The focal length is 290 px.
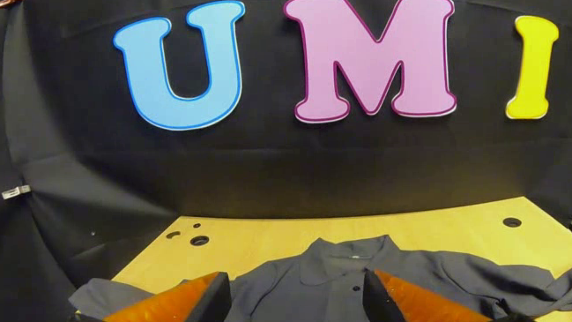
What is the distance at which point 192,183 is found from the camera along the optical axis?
2.475 ft

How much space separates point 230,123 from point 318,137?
20.9 cm

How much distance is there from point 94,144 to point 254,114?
50.6cm

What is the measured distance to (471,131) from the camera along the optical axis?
0.56m

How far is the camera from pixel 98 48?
57.3 centimetres

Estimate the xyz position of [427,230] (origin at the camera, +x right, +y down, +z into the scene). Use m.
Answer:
(0.354, 0.204, 0.632)

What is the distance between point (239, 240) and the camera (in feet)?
2.34

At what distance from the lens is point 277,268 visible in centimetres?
56.8

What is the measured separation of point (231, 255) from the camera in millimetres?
651

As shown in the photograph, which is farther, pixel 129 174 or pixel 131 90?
pixel 129 174

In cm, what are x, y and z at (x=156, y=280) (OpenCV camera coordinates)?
(-30.5, 31.7, 55.7)

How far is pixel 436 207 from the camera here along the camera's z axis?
2.251 ft

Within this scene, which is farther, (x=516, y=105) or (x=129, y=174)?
(x=129, y=174)

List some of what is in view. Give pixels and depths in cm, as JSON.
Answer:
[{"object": "wooden table", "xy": [441, 236], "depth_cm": 59.4}]

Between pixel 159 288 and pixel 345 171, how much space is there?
0.54 metres

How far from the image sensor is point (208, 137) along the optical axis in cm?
66.9

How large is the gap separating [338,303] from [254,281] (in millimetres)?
182
